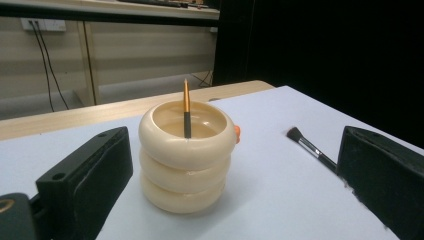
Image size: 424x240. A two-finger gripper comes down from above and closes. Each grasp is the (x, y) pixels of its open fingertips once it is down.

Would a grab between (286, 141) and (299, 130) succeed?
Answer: Yes

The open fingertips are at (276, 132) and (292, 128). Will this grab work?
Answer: No

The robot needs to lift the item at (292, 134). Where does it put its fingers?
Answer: [[307, 152], [319, 146]]

